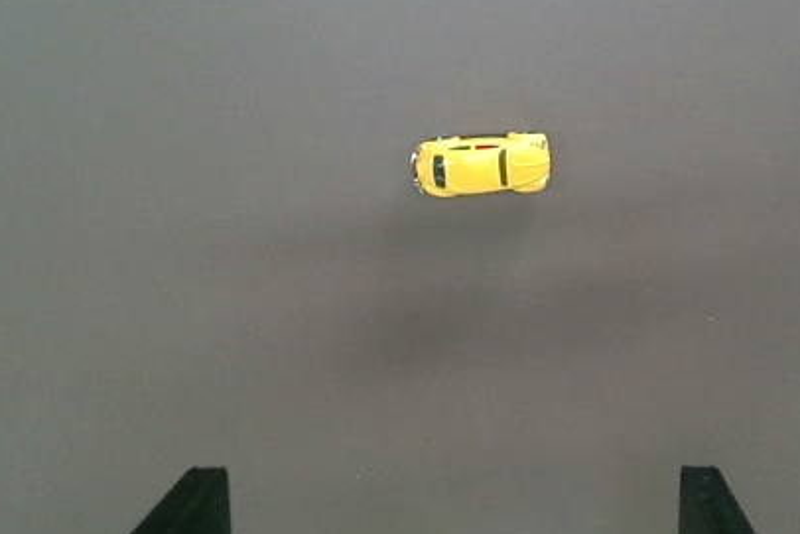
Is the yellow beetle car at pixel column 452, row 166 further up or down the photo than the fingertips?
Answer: up
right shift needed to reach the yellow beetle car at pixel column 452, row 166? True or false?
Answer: false
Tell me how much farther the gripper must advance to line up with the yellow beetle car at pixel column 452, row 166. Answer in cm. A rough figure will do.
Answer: 43cm
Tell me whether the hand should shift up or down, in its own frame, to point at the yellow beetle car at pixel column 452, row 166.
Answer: up
